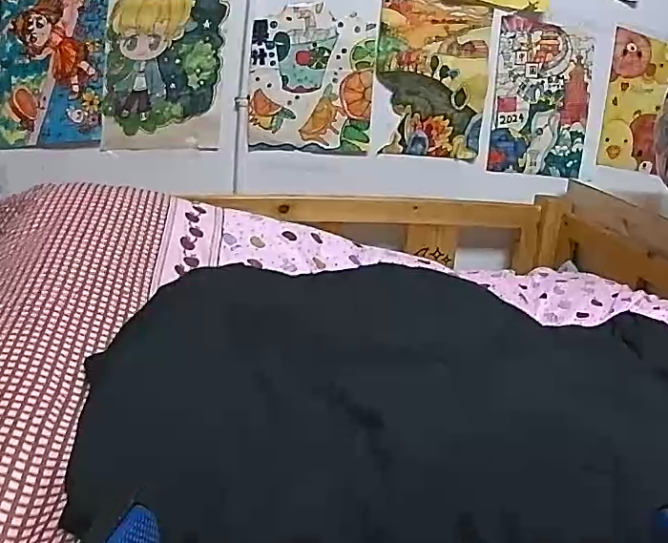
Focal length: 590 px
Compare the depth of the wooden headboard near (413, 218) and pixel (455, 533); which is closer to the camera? pixel (455, 533)
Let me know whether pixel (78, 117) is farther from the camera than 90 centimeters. yes
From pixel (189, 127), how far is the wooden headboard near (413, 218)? approx. 51.7 centimeters
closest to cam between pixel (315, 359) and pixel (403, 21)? pixel (315, 359)
